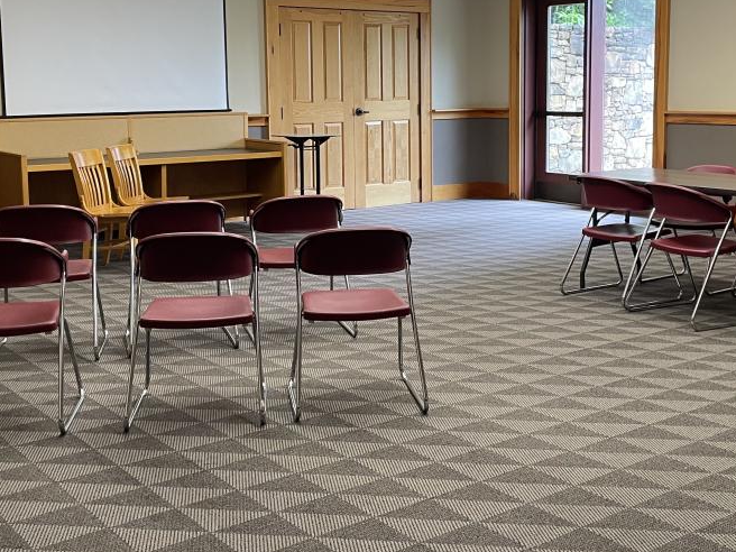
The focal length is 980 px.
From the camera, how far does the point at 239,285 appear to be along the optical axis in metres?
6.95

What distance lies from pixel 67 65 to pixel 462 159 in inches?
206

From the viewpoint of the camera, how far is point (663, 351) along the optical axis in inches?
207

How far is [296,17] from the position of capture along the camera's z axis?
10.6 m

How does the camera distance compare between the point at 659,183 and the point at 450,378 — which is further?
the point at 659,183

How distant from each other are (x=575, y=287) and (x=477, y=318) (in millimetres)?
1166

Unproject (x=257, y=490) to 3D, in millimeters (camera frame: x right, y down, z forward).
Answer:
(-383, 741, 3502)

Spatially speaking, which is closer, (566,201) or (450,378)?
(450,378)

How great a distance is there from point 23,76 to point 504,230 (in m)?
4.79

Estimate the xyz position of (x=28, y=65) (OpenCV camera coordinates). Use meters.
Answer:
(-3.12, -1.94, 8.95)

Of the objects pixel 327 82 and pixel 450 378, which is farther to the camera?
pixel 327 82

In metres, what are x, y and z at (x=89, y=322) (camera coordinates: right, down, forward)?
(-1.69, 0.27, 6.02)

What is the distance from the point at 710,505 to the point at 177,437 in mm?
2042

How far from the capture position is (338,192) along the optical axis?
11.3 m

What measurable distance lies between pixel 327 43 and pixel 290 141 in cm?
143

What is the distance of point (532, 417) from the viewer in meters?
4.22

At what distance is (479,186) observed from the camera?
12545mm

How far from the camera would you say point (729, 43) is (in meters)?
9.56

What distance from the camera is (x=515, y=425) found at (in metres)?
4.12

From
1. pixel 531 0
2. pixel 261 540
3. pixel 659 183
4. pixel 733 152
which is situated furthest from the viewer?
pixel 531 0

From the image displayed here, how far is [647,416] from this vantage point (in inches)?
166

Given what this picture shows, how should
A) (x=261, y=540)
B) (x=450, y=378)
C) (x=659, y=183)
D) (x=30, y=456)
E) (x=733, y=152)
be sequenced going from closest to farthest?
(x=261, y=540) → (x=30, y=456) → (x=450, y=378) → (x=659, y=183) → (x=733, y=152)

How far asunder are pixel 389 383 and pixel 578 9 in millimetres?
7772
